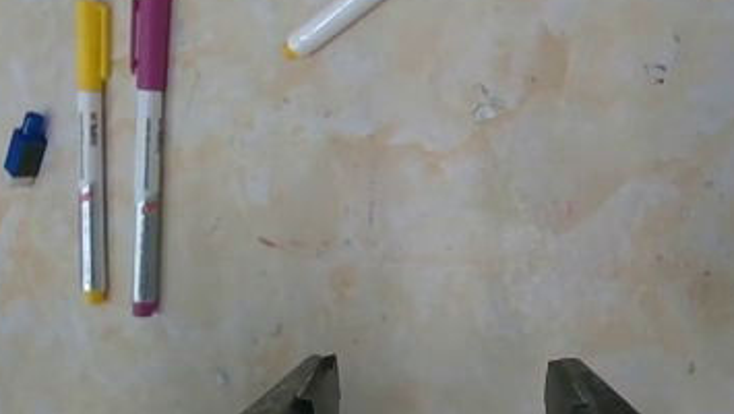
> Distance of the magenta cap at pixel (149, 7) from the gripper fingertips, in centimeters? Reply in plain English.
About 25.5 cm from the magenta cap at pixel (149, 7).
> What side-to-side motion aligns the claw with the yellow-capped pen at pixel (89, 13), in centimeters? Reply in plain English.
16.3 cm left.
